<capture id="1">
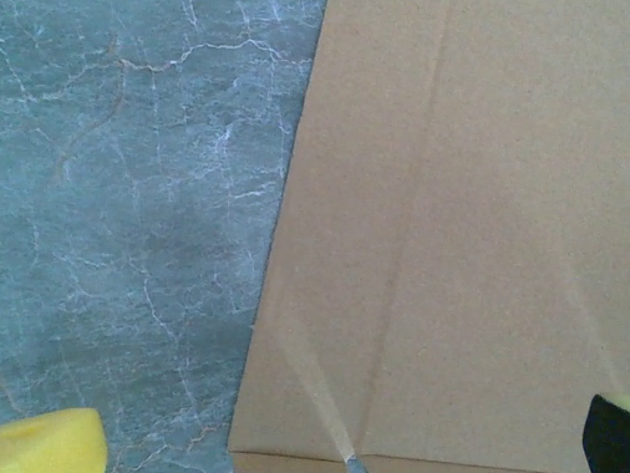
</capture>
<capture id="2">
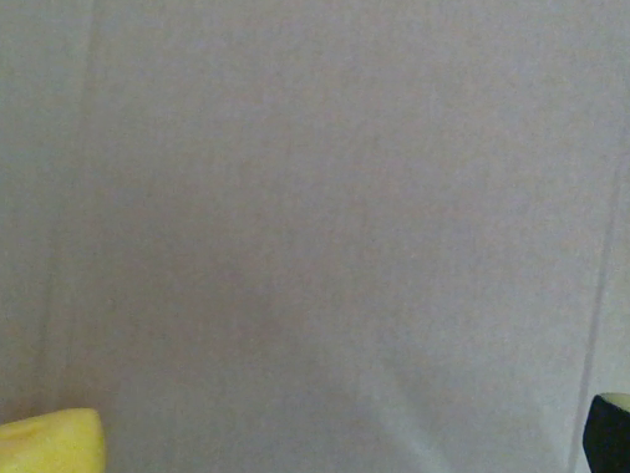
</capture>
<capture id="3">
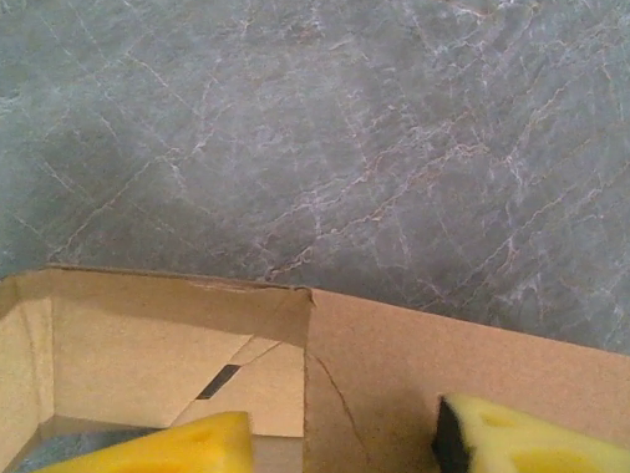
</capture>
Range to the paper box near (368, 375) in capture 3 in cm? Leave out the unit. 9
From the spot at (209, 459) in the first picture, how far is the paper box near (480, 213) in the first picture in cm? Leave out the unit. 12
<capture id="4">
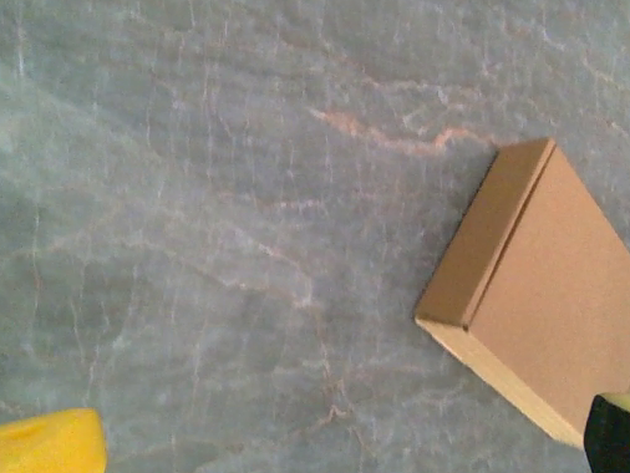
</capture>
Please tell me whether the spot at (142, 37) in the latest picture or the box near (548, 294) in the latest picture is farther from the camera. box near (548, 294) in the latest picture
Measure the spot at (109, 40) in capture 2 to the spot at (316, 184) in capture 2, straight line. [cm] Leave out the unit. 5
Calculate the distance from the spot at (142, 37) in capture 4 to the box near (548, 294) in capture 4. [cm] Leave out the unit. 27
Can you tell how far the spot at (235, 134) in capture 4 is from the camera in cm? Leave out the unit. 24
